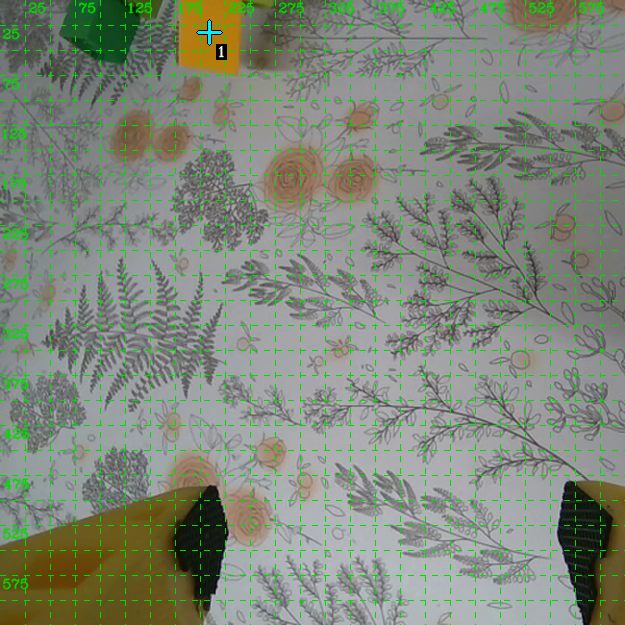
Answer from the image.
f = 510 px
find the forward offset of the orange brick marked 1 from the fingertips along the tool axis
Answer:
0.239 metres
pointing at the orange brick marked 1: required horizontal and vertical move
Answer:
left 0.094 metres, then up 0.094 metres
